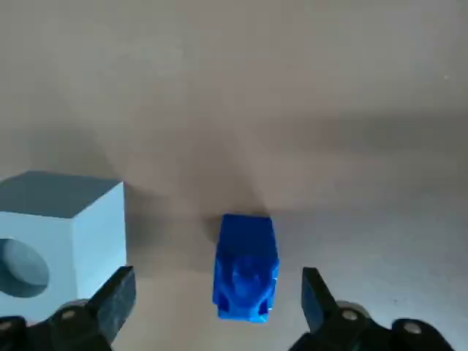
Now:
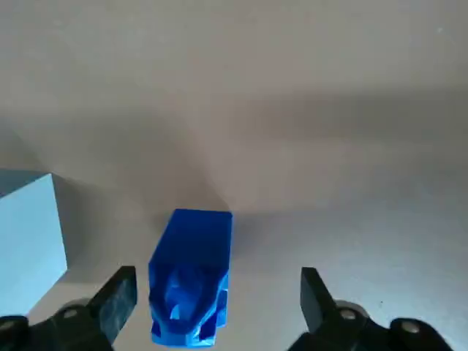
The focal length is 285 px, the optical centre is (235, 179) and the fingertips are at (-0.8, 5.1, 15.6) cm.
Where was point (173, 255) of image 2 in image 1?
[235, 248]
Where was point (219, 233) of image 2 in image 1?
[264, 233]
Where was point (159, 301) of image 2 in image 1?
[227, 283]
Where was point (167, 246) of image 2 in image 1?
[227, 242]
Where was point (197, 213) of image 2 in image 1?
[243, 218]
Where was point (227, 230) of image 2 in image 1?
[271, 229]
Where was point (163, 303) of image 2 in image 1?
[230, 285]
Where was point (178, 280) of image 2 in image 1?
[239, 267]
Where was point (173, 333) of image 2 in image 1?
[239, 308]
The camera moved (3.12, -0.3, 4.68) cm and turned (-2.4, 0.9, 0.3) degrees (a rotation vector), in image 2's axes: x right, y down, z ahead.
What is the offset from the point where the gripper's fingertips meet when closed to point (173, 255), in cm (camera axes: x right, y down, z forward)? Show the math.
Same point in image 1: (235, 248)
Lens distortion: small
Without the rotation = (235, 248) rotated by (2.4, -0.9, -0.3) degrees = (231, 235)
Disparity in x = 231 − 173 = 58 px
Pixels from centre = 231 − 235 = -4 px
Depth = (focal length × move right − pixels from centre × move ahead) ÷ disparity = (285 × 3.12 − (-4) × 4.68) ÷ 58 = (889.2 − (-18.72)) ÷ 58 = 907.92 ÷ 58 = 15.7 cm
Right of the camera = (x − centre x) × depth ÷ focal length = (173 − 235) × 15.7 ÷ 285 = -3.4 cm
Down from the camera = (y − centre y) × depth ÷ focal length = (255 − 179) × 15.7 ÷ 285 = 4.2 cm
From the fingertips = (right, down, depth) − fingertips = (-3.4, 4.2, 15.7) − (-0.8, 5.1, 15.6) = (-2.6, -0.9, 0.1) cm
Between the fingers? maybe
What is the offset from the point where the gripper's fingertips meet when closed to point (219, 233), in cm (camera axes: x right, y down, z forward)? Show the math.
Same point in image 1: (264, 233)
Lens distortion: small
Without the rotation = (264, 233) rotated by (2.4, -0.9, -0.3) degrees = (260, 221)
Disparity in x = 260 − 219 = 41 px
Pixels from centre = 260 − 235 = 25 px
Depth = (focal length × move right − pixels from centre × move ahead) ÷ disparity = (285 × 3.12 − 25 × 4.68) ÷ 41 = (889.2 − 117) ÷ 41 = 772.2 ÷ 41 = 18.8 cm
Right of the camera = (x − centre x) × depth ÷ focal length = (219 − 235) × 18.8 ÷ 285 = -1.1 cm
Down from the camera = (y − centre y) × depth ÷ focal length = (233 − 179) × 18.8 ÷ 285 = 3.6 cm
From the fingertips = (right, down, depth) − fingertips = (-1.1, 3.6, 18.8) − (-0.8, 5.1, 15.6) = (-0.3, -1.5, 3.2) cm
Between the fingers? no
